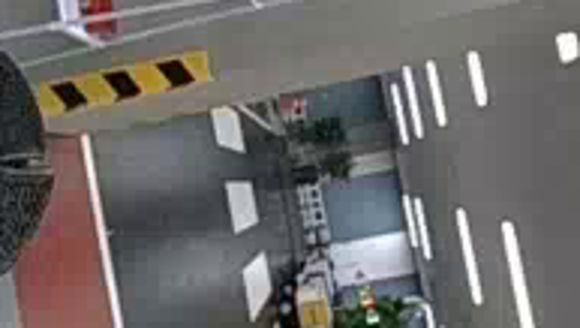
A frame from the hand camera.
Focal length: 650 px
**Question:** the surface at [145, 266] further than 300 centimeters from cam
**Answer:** Yes.

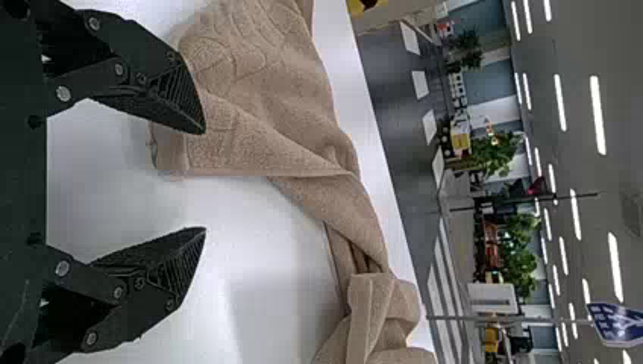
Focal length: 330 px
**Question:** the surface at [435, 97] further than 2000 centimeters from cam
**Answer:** No.

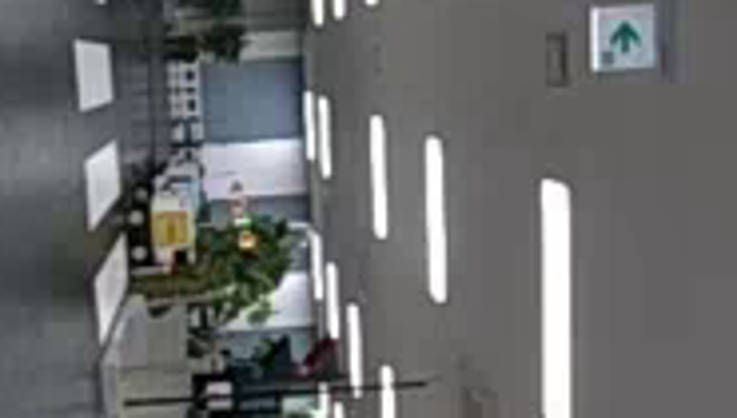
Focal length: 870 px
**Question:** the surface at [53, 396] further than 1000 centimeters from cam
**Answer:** No.

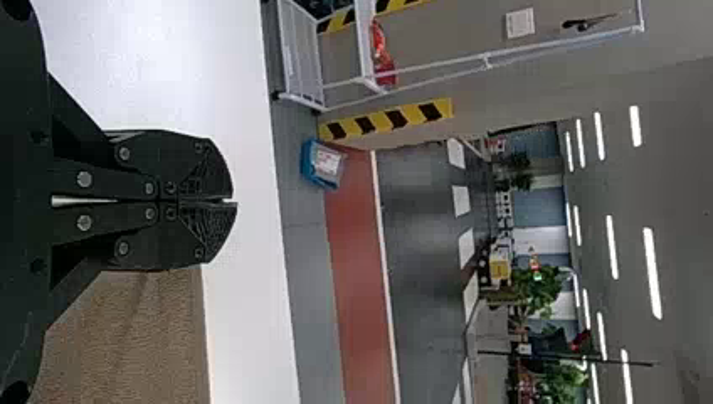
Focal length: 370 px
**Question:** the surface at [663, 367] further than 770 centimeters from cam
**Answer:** No.

